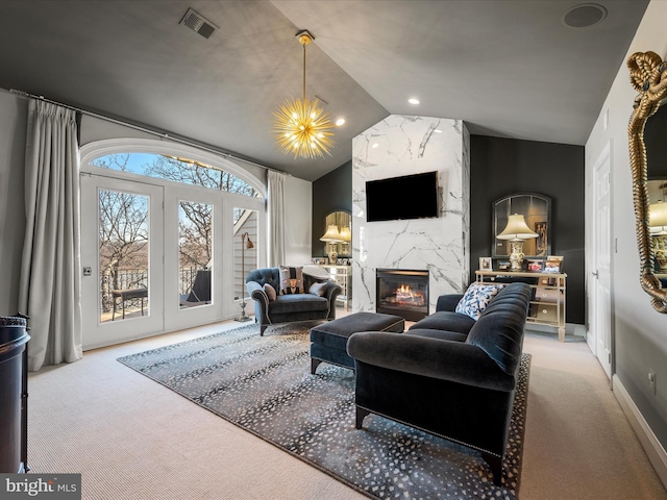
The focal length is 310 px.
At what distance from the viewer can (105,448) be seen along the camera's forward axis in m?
1.92

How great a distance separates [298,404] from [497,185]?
432cm

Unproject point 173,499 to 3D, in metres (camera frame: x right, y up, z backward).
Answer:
(-0.78, -1.21, -1.53)

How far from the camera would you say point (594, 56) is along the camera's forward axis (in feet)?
7.72

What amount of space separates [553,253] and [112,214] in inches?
235

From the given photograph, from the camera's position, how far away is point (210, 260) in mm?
5027

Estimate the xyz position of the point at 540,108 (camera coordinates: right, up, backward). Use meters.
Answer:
(2.27, 1.55, -3.46)

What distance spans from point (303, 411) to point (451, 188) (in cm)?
381

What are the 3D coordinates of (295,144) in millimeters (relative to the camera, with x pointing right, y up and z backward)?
(-382, 1062, -3158)

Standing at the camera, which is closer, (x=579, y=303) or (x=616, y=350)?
(x=616, y=350)

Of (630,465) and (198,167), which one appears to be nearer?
(630,465)

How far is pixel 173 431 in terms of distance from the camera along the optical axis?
210 cm

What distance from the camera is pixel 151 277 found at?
14.1 feet

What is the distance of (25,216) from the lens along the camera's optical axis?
3.20m

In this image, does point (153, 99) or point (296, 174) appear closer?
point (153, 99)

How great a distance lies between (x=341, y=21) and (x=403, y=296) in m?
3.90

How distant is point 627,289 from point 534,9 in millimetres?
2037

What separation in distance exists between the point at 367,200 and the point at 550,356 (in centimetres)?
342

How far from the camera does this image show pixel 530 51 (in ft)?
8.11

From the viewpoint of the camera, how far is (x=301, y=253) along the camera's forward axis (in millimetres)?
6730

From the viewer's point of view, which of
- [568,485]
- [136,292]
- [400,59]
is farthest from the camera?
[136,292]

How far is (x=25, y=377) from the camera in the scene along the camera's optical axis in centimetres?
149

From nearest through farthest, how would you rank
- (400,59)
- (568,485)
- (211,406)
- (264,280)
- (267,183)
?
(568,485), (211,406), (400,59), (264,280), (267,183)
